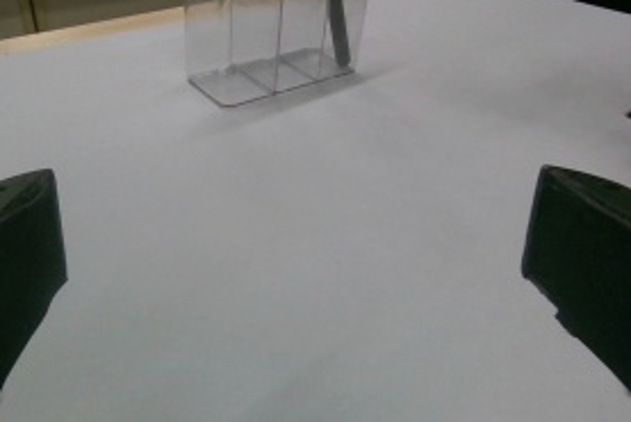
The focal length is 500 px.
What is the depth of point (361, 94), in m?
0.368
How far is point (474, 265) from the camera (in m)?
0.227
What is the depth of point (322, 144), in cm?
30.9
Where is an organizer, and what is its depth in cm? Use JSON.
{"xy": [265, 14], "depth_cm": 31.8}
